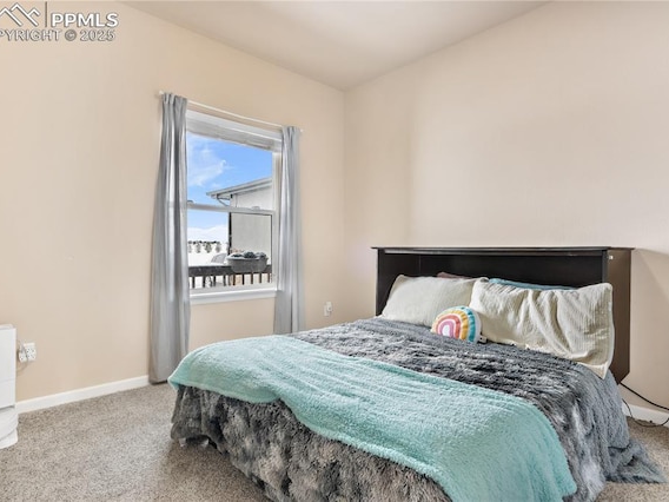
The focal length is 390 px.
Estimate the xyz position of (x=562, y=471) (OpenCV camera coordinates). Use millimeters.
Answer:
(716, 693, 1206)

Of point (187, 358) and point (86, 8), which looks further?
point (86, 8)

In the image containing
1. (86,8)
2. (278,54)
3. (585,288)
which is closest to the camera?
(585,288)

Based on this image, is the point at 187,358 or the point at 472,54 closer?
the point at 187,358

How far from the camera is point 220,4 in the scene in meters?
2.68

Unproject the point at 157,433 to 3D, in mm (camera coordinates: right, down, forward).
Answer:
(-947, 975, 2131)

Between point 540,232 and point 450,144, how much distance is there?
3.37 feet

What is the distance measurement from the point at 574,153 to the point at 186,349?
3014 mm

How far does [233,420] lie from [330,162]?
287 centimetres

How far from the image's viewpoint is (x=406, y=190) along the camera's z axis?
350cm

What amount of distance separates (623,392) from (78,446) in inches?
119

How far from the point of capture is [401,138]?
140 inches

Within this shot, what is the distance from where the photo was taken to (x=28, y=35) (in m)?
2.43

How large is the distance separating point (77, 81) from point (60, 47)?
0.21 m

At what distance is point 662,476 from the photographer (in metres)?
1.64

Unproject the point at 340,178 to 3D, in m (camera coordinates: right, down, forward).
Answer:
(0.07, -0.76, 4.09)

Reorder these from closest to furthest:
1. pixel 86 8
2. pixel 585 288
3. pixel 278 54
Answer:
1. pixel 585 288
2. pixel 86 8
3. pixel 278 54

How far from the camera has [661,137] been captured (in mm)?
2138

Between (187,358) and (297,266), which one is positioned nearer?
(187,358)

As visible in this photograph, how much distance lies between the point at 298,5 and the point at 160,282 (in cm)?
215

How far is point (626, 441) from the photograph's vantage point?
5.85 ft

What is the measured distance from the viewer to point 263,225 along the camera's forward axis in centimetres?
366

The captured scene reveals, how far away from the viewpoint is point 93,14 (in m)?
2.64
